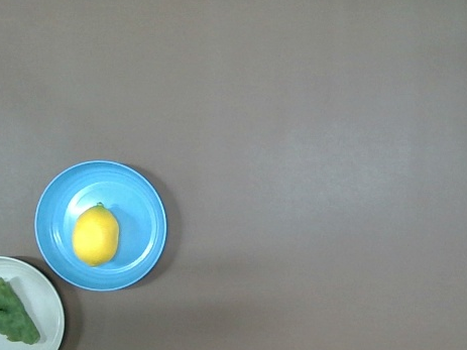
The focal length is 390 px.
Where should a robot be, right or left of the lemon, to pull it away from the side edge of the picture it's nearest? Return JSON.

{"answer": "right"}

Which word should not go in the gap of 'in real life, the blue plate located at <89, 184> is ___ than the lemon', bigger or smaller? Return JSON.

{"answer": "smaller"}

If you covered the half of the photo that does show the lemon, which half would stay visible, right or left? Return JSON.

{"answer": "right"}

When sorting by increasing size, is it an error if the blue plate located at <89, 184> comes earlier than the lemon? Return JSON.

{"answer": "yes"}

